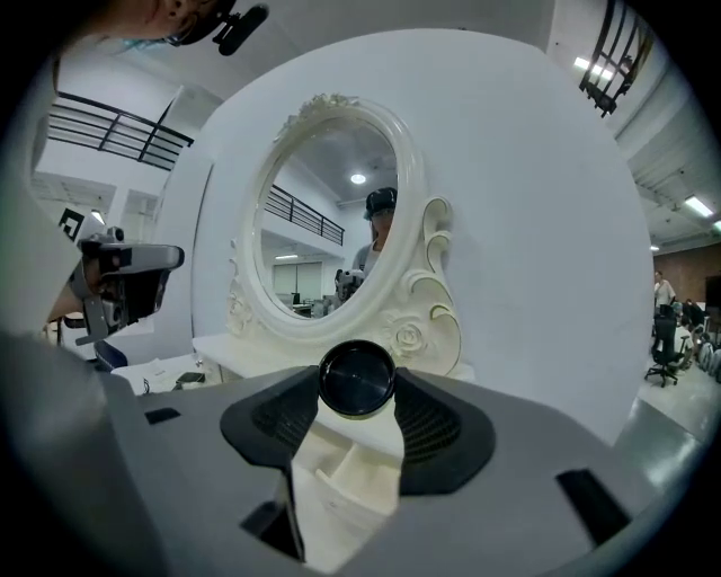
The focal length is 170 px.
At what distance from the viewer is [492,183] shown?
22.2 centimetres

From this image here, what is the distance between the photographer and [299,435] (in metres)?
0.069

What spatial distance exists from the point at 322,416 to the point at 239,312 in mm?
419

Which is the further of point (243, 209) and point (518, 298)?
point (243, 209)

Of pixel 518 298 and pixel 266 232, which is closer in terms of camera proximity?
pixel 518 298

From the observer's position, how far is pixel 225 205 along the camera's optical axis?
599 millimetres

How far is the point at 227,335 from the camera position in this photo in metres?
0.486

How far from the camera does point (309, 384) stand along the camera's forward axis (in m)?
0.081

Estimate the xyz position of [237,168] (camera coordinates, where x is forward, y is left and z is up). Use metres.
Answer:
(0.584, 0.580, 0.539)

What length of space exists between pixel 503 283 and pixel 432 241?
13.2 centimetres

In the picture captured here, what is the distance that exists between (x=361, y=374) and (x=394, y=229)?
0.241 m

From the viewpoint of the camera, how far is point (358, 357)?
0.329ft

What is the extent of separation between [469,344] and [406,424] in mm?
234

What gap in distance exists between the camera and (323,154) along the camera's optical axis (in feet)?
1.347

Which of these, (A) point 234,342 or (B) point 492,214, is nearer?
(B) point 492,214

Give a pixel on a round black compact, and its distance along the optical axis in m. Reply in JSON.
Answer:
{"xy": [357, 378], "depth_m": 0.095}

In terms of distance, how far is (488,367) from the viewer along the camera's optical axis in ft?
0.781

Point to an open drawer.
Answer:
[339,469]

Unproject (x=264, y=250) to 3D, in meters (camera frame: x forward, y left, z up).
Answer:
(0.483, 0.309, 0.108)
